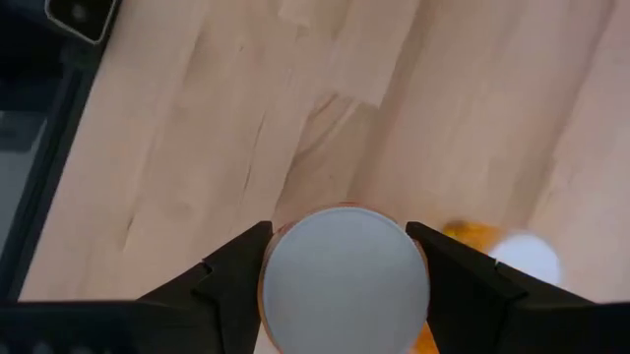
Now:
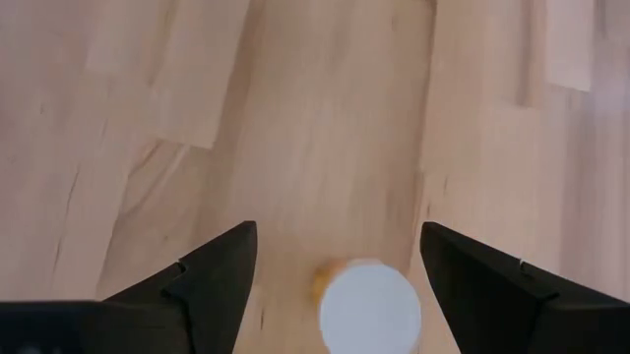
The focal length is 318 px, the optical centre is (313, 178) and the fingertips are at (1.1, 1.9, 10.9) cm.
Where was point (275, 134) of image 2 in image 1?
[434, 102]
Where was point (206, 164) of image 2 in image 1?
[372, 121]
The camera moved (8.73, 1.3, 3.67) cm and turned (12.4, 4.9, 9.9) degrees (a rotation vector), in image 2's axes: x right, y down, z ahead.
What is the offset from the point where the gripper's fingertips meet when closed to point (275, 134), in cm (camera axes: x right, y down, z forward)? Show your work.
Match in image 1: (434, 102)
Lens distortion: small
Without the rotation = (434, 102) rotated by (-12.4, -4.9, -9.9) degrees = (392, 157)
Disparity in x = 392 - 275 = 117 px
Pixels from centre = 392 - 313 = 79 px
Depth = (focal length * move right - pixels from centre * move ahead) / disparity = (318 * 8.73 - 79 * 3.67) / 117 = (2776.14 - 289.93) / 117 = 2486.21 / 117 = 21.2 cm
Right of the camera = (x - centre x) * depth / focal length = (275 - 313) * 21.2 / 318 = -2.5 cm
Down from the camera = (y - centre y) * depth / focal length = (134 - 178) * 21.2 / 318 = -2.9 cm
From the fingertips = (right, down, depth) - fingertips = (-2.5, -2.9, 21.2) - (1.1, 1.9, 10.9) = (-3.6, -4.8, 10.3) cm
Is that point where the fingertips would close? no
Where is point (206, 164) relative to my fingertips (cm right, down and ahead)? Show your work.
Match in image 1: (372, 121)
Lens distortion: small
Without the rotation = (372, 121) rotated by (-12.4, -4.9, -9.9) degrees = (339, 184)
Disparity in x = 339 - 206 = 133 px
Pixels from centre = 339 - 313 = 26 px
Depth = (focal length * move right - pixels from centre * move ahead) / disparity = (318 * 8.73 - 26 * 3.67) / 133 = (2776.14 - 95.42) / 133 = 2680.72 / 133 = 20.2 cm
Right of the camera = (x - centre x) * depth / focal length = (206 - 313) * 20.2 / 318 = -6.8 cm
Down from the camera = (y - centre y) * depth / focal length = (164 - 178) * 20.2 / 318 = -0.9 cm
From the fingertips = (right, down, depth) - fingertips = (-6.8, -0.9, 20.2) - (1.1, 1.9, 10.9) = (-7.9, -2.8, 9.3) cm
Is that point where the fingertips would close? no
